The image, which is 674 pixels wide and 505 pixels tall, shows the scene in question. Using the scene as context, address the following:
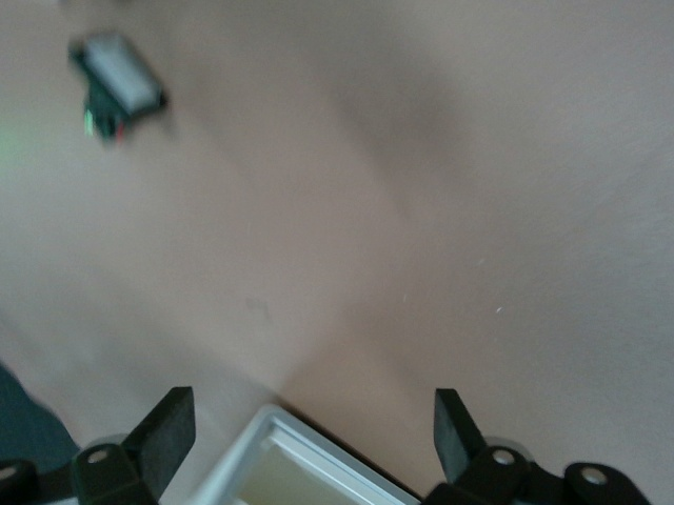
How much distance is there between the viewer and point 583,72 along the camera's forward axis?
178mm

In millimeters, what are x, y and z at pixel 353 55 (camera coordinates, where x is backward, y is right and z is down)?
(-208, 7, -104)

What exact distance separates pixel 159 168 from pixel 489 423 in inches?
12.03

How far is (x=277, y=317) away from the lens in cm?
32.7

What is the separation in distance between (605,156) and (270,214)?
7.63 inches

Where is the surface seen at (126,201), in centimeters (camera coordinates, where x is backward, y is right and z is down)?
(-32.2, -16.9, -4.4)

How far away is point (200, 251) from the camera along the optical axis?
32.0 centimetres

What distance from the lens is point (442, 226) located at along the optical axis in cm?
23.7

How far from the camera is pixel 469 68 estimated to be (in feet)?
0.633

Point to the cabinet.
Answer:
(291, 467)

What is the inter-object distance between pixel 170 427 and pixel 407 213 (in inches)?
6.57

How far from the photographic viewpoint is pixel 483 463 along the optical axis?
0.103 m

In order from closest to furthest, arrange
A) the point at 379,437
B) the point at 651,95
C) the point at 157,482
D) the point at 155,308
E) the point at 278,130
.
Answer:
the point at 157,482, the point at 651,95, the point at 278,130, the point at 379,437, the point at 155,308

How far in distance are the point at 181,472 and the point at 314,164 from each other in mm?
499

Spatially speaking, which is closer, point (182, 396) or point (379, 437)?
point (182, 396)

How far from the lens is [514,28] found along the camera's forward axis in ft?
0.587

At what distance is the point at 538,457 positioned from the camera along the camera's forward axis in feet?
0.990

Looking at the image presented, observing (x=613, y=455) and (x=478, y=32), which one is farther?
(x=613, y=455)
